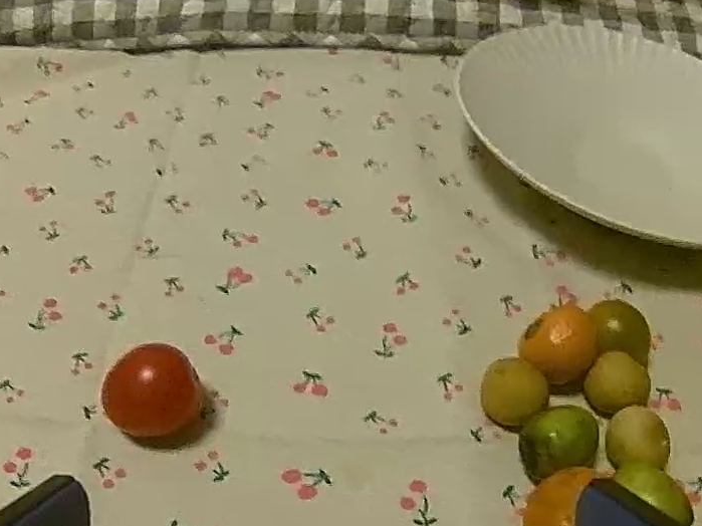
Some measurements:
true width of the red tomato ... 4 cm
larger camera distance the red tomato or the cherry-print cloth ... the cherry-print cloth
